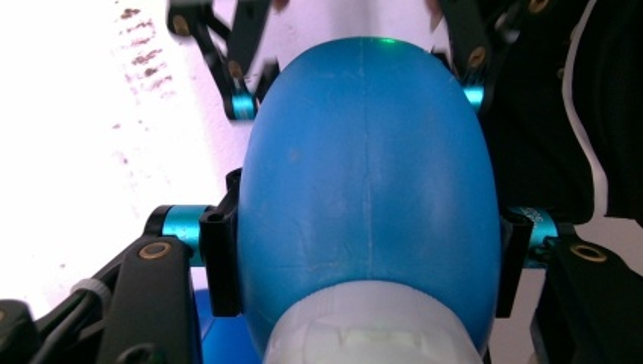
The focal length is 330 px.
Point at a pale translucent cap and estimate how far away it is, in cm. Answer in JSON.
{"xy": [367, 322], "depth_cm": 5.4}
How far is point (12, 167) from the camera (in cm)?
31.2
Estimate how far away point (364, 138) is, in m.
0.072
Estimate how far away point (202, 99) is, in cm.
27.9
